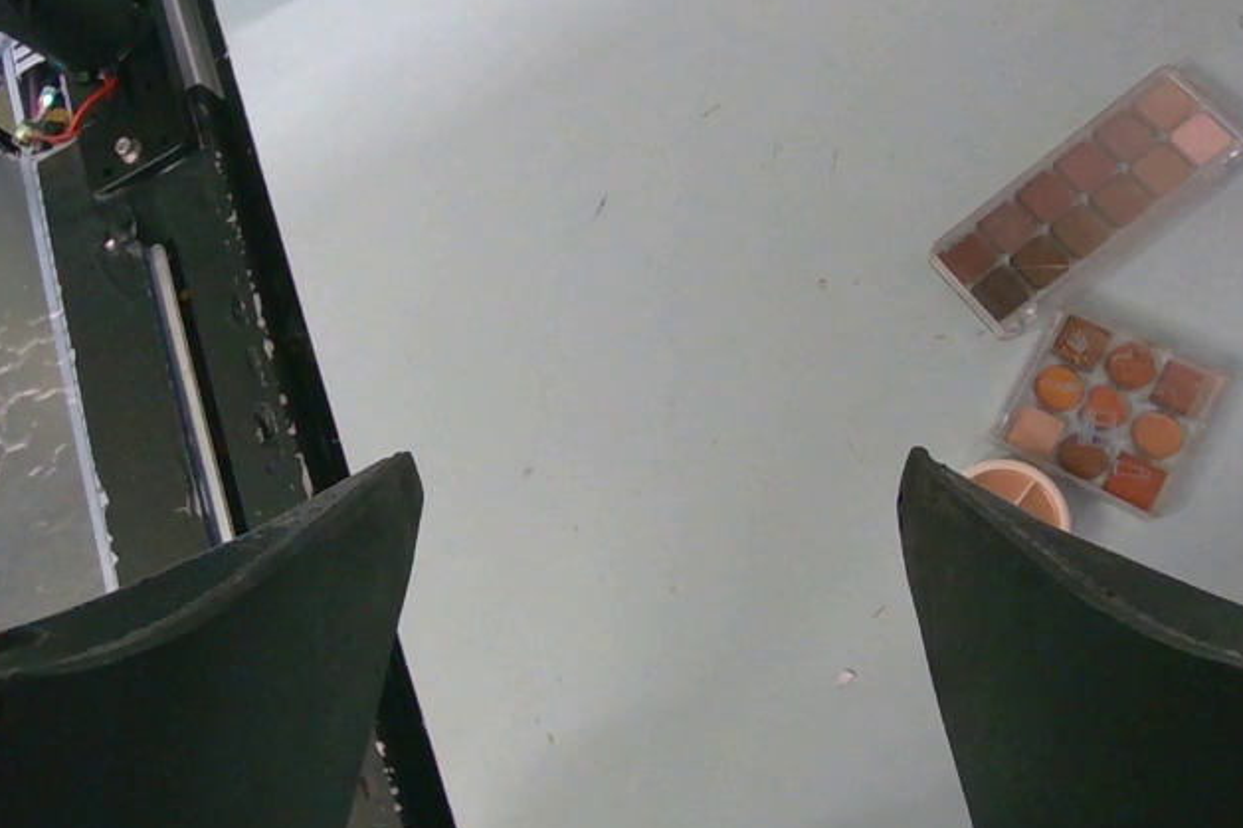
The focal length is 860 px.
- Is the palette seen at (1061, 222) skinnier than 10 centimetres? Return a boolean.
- true
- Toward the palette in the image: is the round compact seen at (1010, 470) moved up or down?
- up
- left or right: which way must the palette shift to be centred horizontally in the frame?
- left
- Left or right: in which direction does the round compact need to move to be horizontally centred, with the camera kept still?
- left
